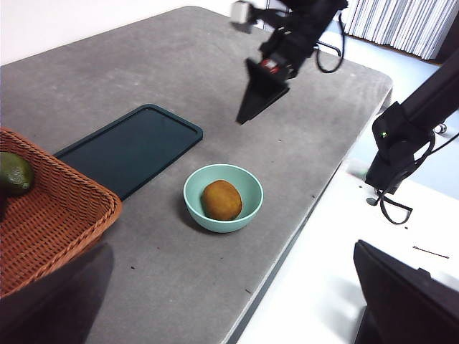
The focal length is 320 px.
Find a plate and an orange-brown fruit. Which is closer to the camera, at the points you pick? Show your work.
Plate: at (130, 147), depth ≈ 61.2 cm
Orange-brown fruit: at (221, 200), depth ≈ 48.9 cm
Compare the depths: 48.9 < 61.2
Closer to the camera: orange-brown fruit
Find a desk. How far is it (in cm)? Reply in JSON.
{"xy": [216, 64], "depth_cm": 89.9}
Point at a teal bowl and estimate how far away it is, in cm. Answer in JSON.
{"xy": [195, 203], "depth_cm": 51.2}
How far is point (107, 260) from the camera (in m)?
0.120
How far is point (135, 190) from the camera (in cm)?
54.3
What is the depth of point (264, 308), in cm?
42.0
